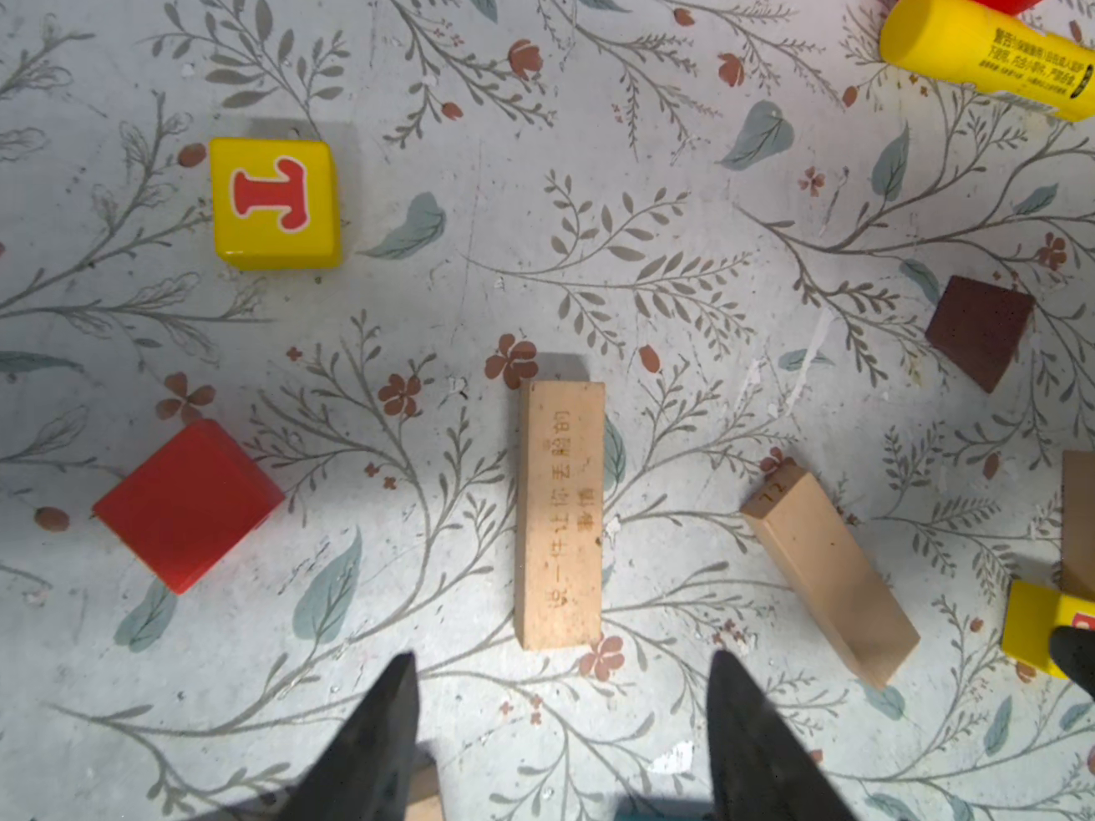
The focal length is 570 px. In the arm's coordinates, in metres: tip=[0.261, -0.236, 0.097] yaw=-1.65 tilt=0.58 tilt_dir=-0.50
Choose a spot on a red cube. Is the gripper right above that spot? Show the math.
Red cube: pixel (190, 505)
Where the gripper would land: (483, 554)
Gap right in the image ~ -0.078 m
Gap up in the image ~ 0.021 m
Image right, in the arm's axes = (cos(yaw), sin(yaw)) = (cos(-1.65), sin(-1.65)) = (-0.079, -0.997)
Image up, in the arm's axes = (-sin(yaw), cos(yaw)) = (0.997, -0.079)
Move = gap right * image right + gap up * image up = -0.078 * (-0.079, -0.997) + 0.021 * (0.997, -0.079) = (0.027, 0.076) m
Goal = tip + move = (0.261, -0.236) + (0.027, 0.076) = (0.288, -0.160) m
Length of the move = sqrt(0.027**2 + 0.076**2) = 0.081 m
Lined up (within 0.02 m)? 0.081 >= 0.02, so no
